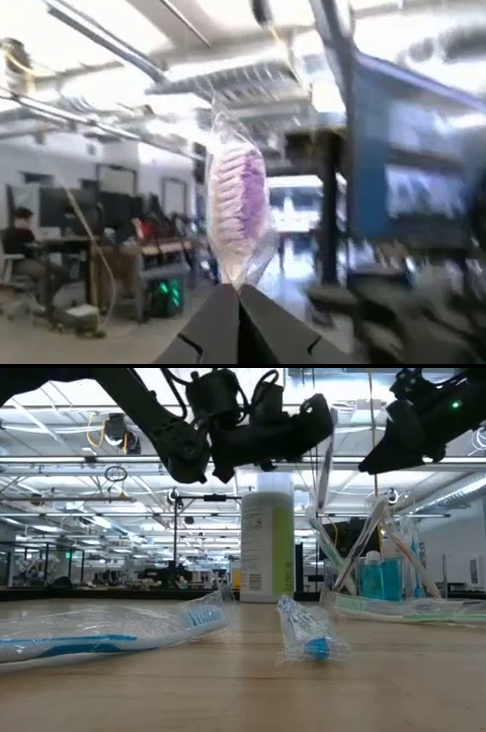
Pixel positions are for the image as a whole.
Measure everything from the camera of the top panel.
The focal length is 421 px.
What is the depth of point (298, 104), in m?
5.080
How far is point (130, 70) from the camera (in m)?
4.576
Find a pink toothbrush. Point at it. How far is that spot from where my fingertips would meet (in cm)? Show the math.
Where the fingertips would meet: pixel (232, 299), depth: about 11.0 cm
Pink toothbrush: pixel (236, 209), depth: about 11.1 cm
Forward = object depth - fingertip depth = 11.1 - 11.0 = 0.1 cm
Right of the fingertips: about 0.1 cm
Down from the fingertips: about -2.3 cm
Total distance = sqrt(forward^2 + right^2 + down^2) = sqrt(0.1^2 + 0.1^2 + (-2.3)^2) = 2.3 cm
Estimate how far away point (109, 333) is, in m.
4.137
